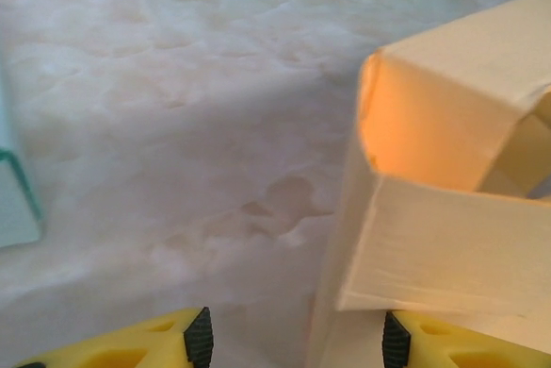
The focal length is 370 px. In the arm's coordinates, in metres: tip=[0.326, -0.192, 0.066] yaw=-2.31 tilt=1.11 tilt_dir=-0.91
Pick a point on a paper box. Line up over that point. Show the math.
Paper box: pixel (474, 104)
Spot straight below the gripper: (252, 367)
Offset right in the image ~ 0.024 m
Offset up in the image ~ 0.037 m
Image right, in the arm's axes = (cos(yaw), sin(yaw)) = (cos(-2.31), sin(-2.31)) = (-0.674, -0.739)
Image up, in the arm's axes = (-sin(yaw), cos(yaw)) = (0.739, -0.674)
Move = offset right * image right + offset up * image up = 0.024 * (-0.674, -0.739) + 0.037 * (0.739, -0.674) = (0.011, -0.043) m
New position = tip + move = (0.326, -0.192) + (0.011, -0.043) = (0.337, -0.235) m
Distance to move = sqrt(0.011**2 + (-0.043)**2) = 0.044 m
Already lined up (within 0.02 m)? 0.044 >= 0.02, so no
